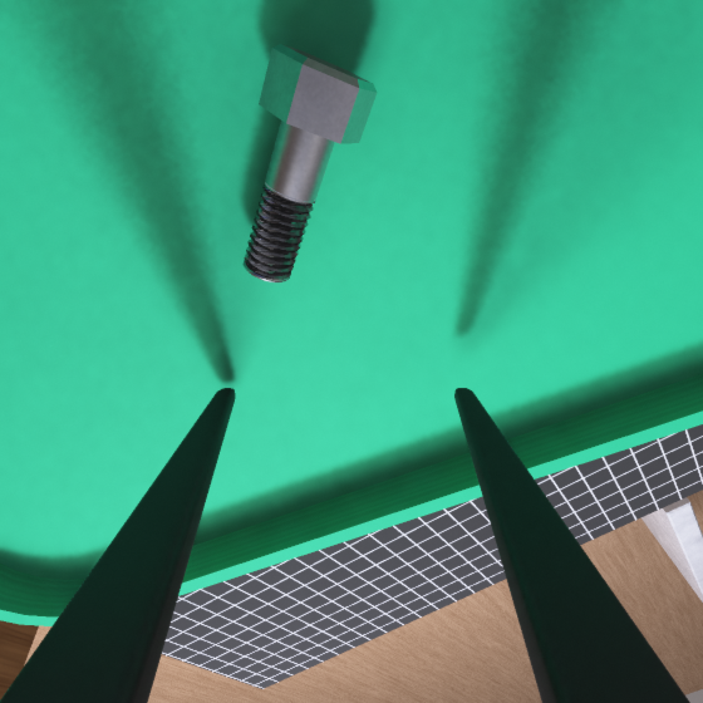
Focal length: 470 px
**Question:** How far back is the tray at pixel 398,290 relative to the bolt at pixel 301,150, as seen by the camera? Report lengths in cm. Tell me briefly.
**Answer:** 3.9 centimeters behind.

**Question:** Is the gap between the camera and the spot at pixel 344,150 smaller than 6.8 centimeters?
**Answer:** No

**Question:** Distance, the tray at pixel 398,290 to the bolt at pixel 301,150? Report lengths in cm. Tell me briefly.
**Answer:** I'd say 5.1 centimeters.

